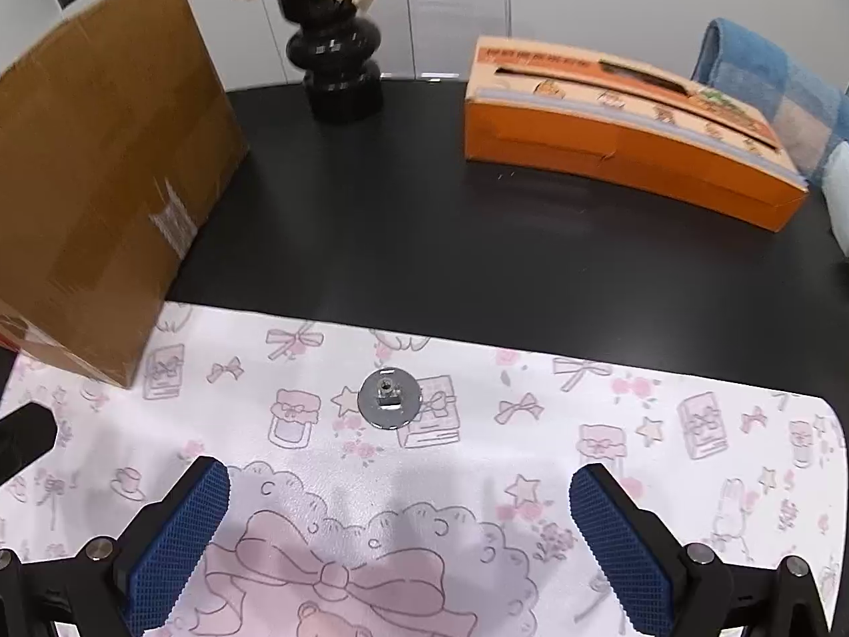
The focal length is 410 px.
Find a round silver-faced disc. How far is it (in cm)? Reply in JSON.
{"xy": [390, 397], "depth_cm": 24.5}
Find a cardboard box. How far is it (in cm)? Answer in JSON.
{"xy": [542, 106], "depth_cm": 26.4}
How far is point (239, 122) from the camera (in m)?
0.40
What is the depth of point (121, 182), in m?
0.22
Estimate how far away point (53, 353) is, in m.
0.23
